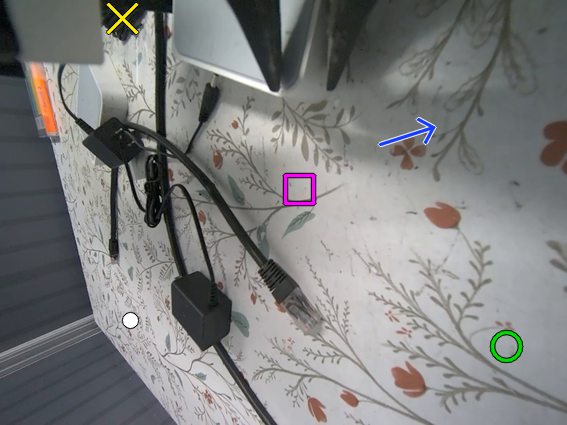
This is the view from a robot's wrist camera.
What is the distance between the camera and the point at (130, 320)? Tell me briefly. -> Depth: 42.9 centimeters.
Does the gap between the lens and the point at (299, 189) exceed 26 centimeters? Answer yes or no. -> no
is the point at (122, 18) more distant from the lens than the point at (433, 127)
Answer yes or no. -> yes
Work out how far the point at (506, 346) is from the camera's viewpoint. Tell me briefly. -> Looks like 7.9 centimeters.
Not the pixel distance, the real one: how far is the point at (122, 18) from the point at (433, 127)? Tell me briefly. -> Around 27.6 centimeters.
